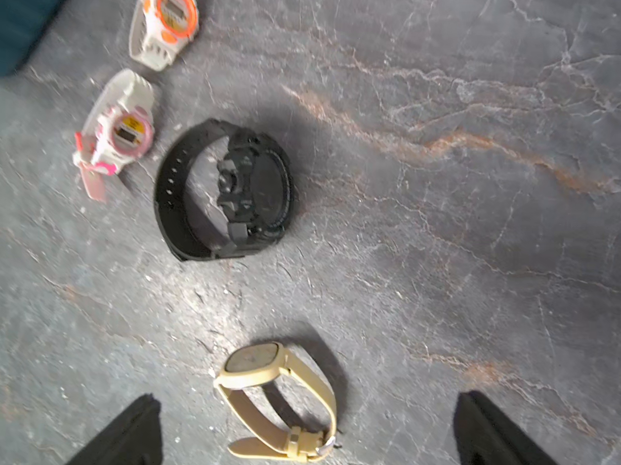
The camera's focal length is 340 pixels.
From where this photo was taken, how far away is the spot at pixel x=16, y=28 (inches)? Close to 9.1 in.
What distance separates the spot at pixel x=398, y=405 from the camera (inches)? Close to 7.3 in.
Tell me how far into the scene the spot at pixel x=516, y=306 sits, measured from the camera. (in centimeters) Approximately 17.4 cm.
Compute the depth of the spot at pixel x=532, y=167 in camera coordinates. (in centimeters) 17.4 cm.
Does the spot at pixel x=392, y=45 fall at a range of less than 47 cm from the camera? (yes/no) yes
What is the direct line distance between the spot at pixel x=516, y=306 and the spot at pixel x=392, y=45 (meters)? 0.147 m or so.
